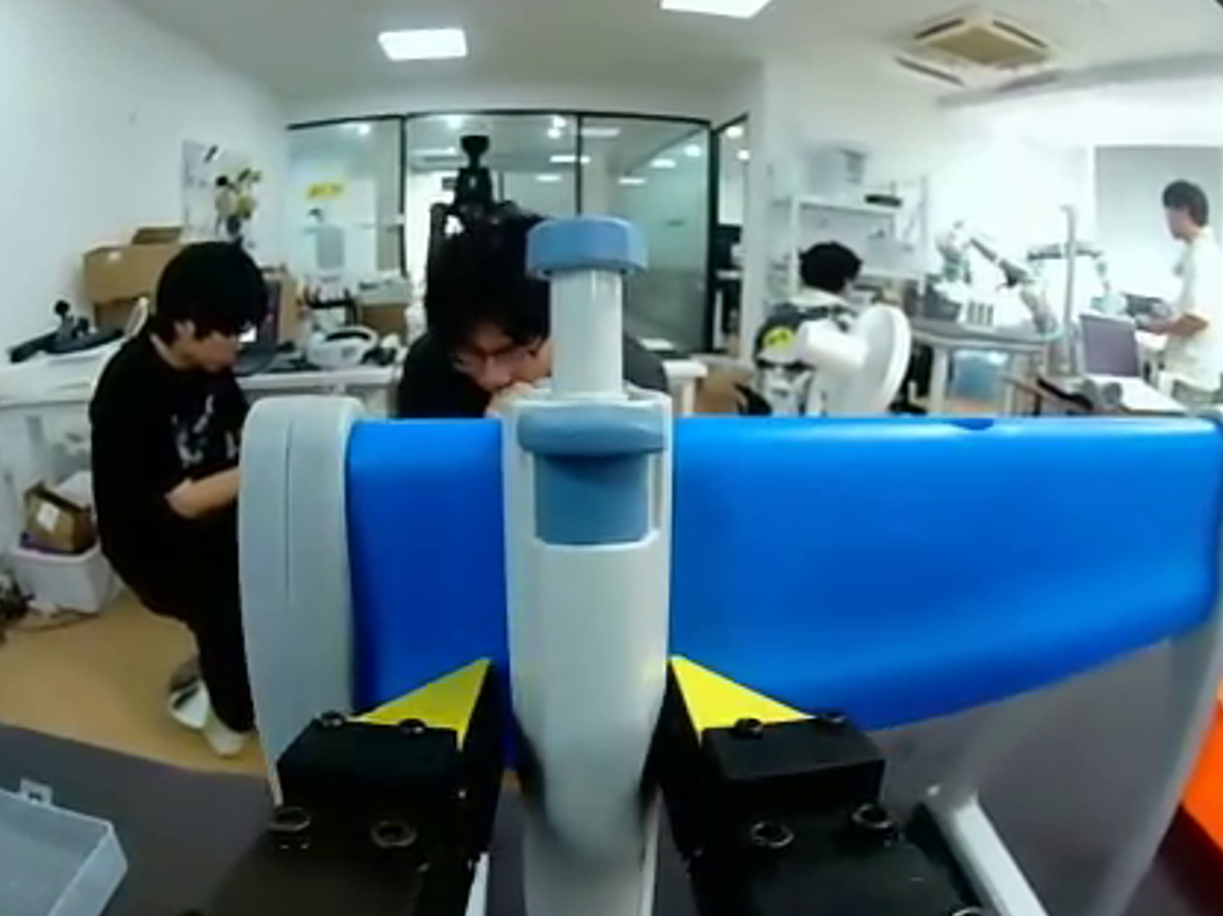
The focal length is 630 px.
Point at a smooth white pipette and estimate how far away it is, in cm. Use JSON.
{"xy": [587, 634], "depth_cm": 8.2}
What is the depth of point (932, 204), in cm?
424.7
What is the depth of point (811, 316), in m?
2.01
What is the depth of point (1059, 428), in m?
0.12
